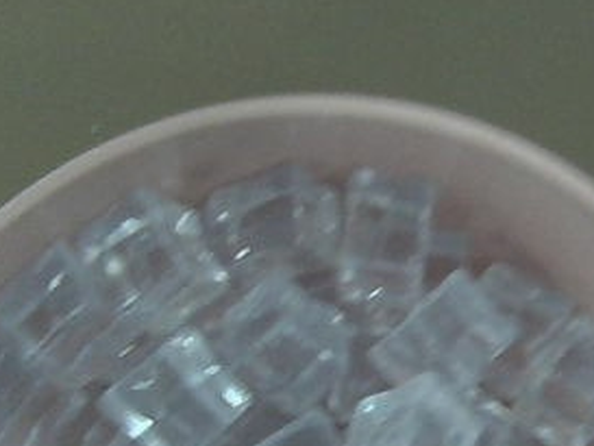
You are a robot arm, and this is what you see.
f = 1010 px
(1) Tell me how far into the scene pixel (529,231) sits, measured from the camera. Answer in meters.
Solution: 0.23
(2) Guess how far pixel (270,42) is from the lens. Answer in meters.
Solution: 0.30
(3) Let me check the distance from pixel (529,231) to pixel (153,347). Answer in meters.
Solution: 0.09
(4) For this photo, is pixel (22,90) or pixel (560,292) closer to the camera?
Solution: pixel (560,292)
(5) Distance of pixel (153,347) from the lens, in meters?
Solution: 0.23
